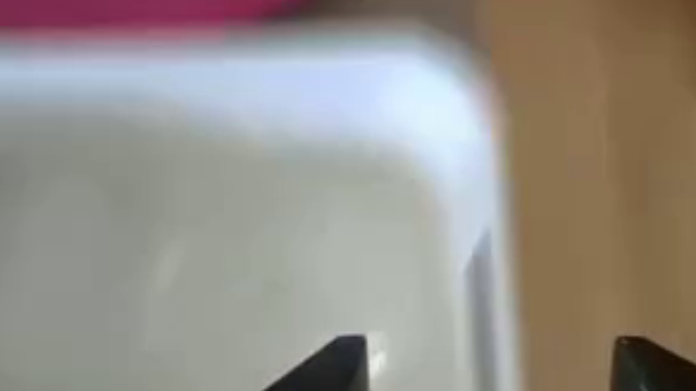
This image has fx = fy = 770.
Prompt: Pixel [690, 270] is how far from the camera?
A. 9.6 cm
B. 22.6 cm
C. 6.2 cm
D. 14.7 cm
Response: B.

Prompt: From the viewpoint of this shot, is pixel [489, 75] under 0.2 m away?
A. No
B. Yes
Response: A.

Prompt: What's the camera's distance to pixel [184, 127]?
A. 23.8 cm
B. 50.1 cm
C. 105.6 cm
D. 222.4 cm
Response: A.

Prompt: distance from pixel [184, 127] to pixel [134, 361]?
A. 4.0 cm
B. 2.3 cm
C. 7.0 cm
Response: C.

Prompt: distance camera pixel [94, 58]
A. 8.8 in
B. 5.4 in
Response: A.

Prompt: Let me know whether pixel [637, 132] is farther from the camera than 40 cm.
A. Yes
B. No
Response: B.

